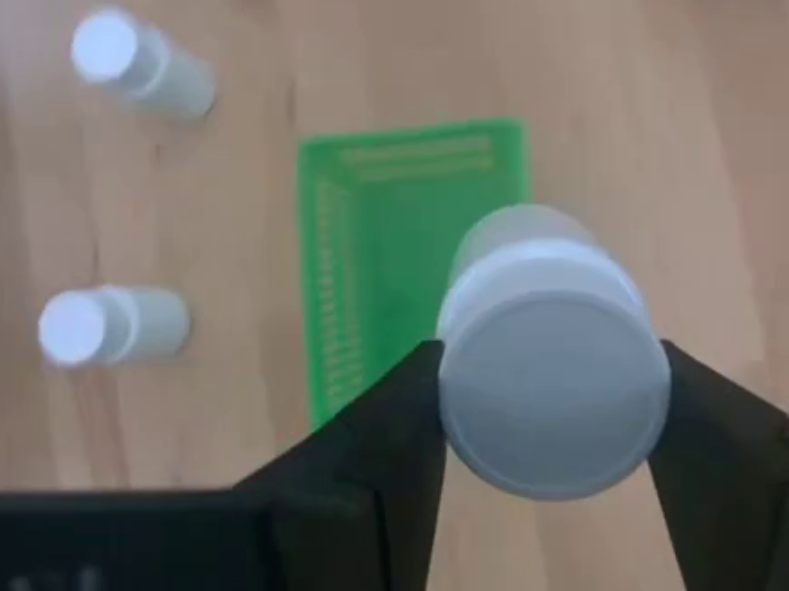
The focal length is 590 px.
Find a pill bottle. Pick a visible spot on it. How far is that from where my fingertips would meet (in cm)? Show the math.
Where the fingertips would meet: pixel (535, 365), depth: about 10.9 cm
Pill bottle: pixel (544, 361), depth: about 8.8 cm
Ahead = object depth - fingertip depth = 8.8 - 10.9 = -2.1 cm
Right of the fingertips: about -0.1 cm
Down from the fingertips: about -0.4 cm
Total distance = sqrt(ahead^2 + right^2 + down^2) = sqrt((-2.1)^2 + (-0.1)^2 + (-0.4)^2) = 2.1 cm
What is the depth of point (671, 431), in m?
0.08
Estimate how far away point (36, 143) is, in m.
0.37
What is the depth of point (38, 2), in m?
0.37
